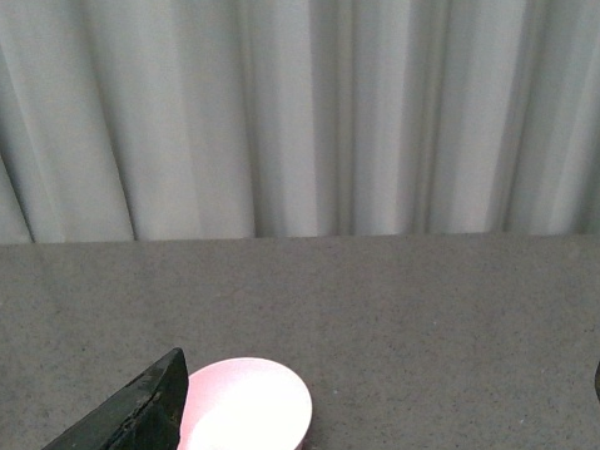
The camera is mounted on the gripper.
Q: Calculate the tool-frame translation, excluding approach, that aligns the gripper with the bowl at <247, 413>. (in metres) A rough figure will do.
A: 0.09 metres to the left and 0.28 metres down.
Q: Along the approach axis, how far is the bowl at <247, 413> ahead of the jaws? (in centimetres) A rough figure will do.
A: ~24 centimetres.
